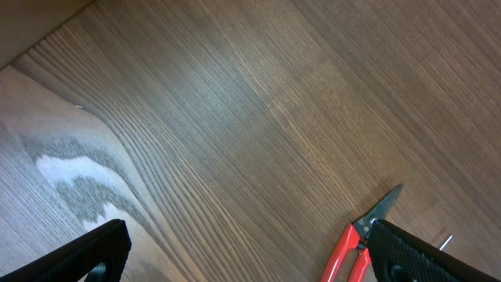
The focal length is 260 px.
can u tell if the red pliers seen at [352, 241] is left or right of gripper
Right.
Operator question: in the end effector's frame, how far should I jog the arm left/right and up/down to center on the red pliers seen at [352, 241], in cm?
12.3 cm to the right, then 17.1 cm down.
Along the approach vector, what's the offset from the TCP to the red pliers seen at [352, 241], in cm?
Approx. 15.1 cm.
